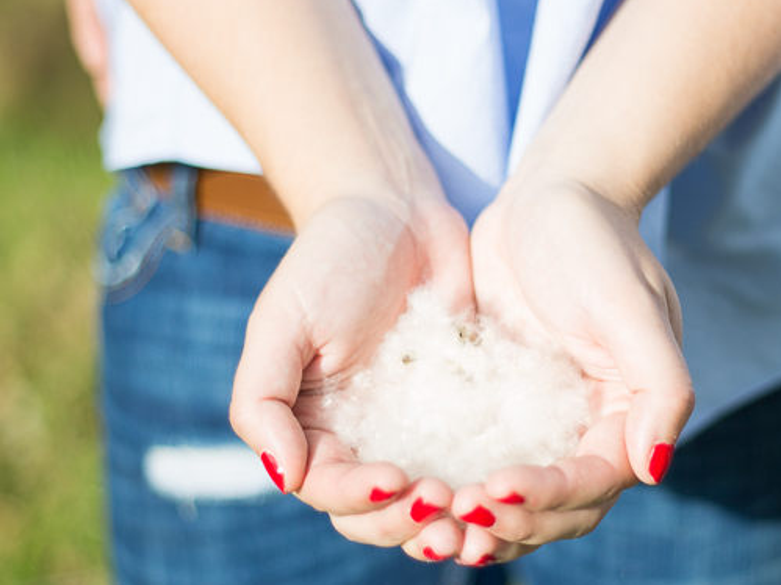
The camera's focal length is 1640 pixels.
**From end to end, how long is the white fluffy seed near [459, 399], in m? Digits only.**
0.095

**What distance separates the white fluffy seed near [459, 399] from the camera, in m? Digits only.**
0.615

